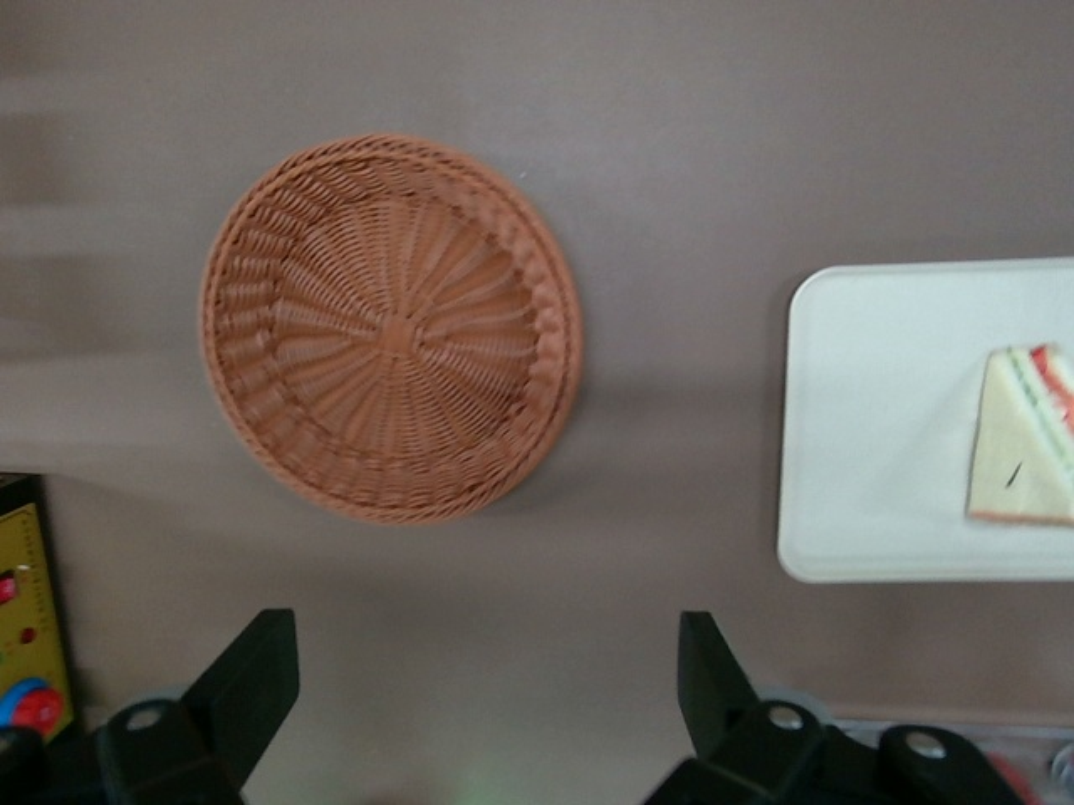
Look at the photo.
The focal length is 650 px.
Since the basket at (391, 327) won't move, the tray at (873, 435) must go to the left in the image to meet it.
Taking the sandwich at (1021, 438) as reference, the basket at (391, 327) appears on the left side in the photo.
